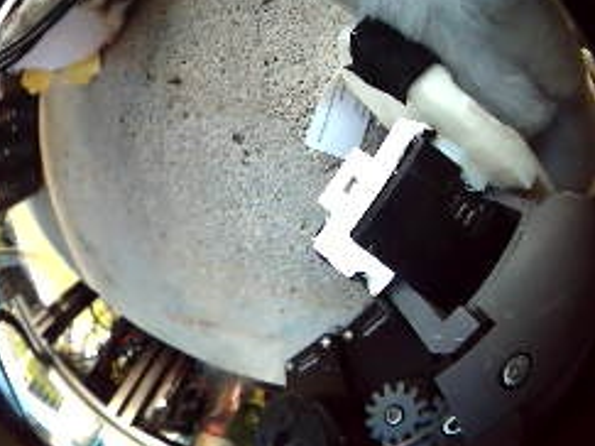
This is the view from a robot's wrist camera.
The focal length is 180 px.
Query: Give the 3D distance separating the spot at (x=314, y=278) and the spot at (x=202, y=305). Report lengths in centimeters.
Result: approximately 8.9 cm
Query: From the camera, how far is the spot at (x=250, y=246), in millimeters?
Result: approximately 92 mm
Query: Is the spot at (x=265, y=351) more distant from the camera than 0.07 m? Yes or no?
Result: yes
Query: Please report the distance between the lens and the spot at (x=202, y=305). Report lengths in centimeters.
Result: approximately 12.3 cm
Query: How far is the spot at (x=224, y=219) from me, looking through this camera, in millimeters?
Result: approximately 86 mm
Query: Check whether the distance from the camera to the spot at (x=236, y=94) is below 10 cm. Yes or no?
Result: yes
